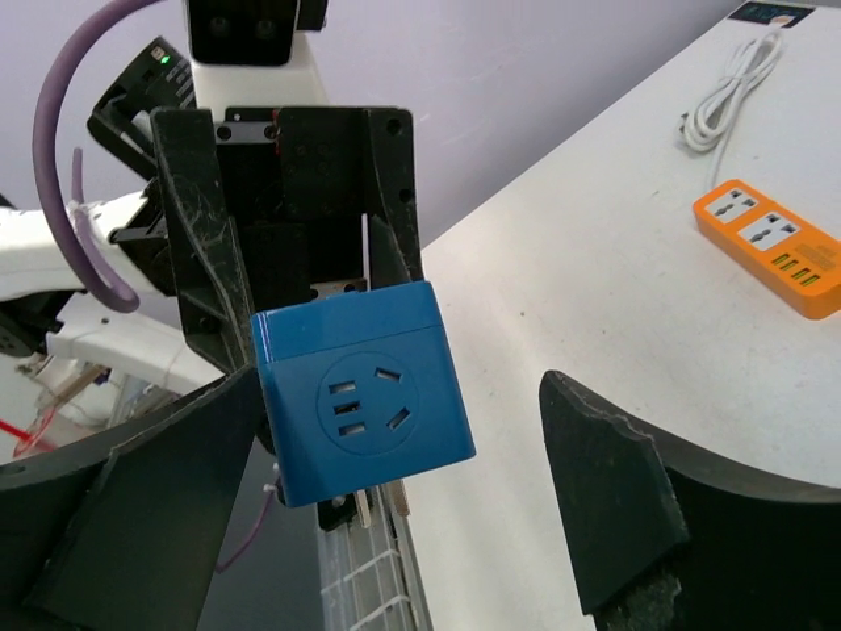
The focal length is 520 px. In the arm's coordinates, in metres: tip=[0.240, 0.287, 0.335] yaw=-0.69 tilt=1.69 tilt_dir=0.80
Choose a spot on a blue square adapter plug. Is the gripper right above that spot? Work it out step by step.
Blue square adapter plug: pixel (355, 367)
Where the gripper would land: (409, 390)
Gap right in the picture ~ -0.011 m
Gap up in the picture ~ 0.005 m
Picture right, in the arm's axes = (cos(yaw), sin(yaw)) = (cos(-0.69), sin(-0.69)) = (0.771, -0.637)
Picture up, in the arm's axes = (-sin(yaw), cos(yaw)) = (0.637, 0.771)
Move = gap right * picture right + gap up * picture up = -0.011 * (0.771, -0.637) + 0.005 * (0.637, 0.771) = (-0.005, 0.011) m
Goal = tip + move = (0.240, 0.287) + (-0.005, 0.011) = (0.235, 0.298) m
Distance to move = sqrt((-0.005)**2 + 0.011**2) = 0.012 m
Lined up (within 0.02 m)? 0.012 < 0.02, so yes
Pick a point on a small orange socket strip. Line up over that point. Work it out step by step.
Small orange socket strip: pixel (775, 243)
Where the gripper would land: (409, 390)
Gap right in the picture ~ 0.180 m
Gap up in the picture ~ 0.258 m
Picture right, in the arm's axes = (cos(yaw), sin(yaw)) = (cos(-0.69), sin(-0.69)) = (0.771, -0.637)
Picture up, in the arm's axes = (-sin(yaw), cos(yaw)) = (0.637, 0.771)
Move = gap right * picture right + gap up * picture up = 0.180 * (0.771, -0.637) + 0.258 * (0.637, 0.771) = (0.303, 0.084) m
Goal = tip + move = (0.240, 0.287) + (0.303, 0.084) = (0.543, 0.371) m
Distance to move = sqrt(0.303**2 + 0.084**2) = 0.314 m
Lined up already (within 0.02 m)? 0.314 >= 0.02, so no
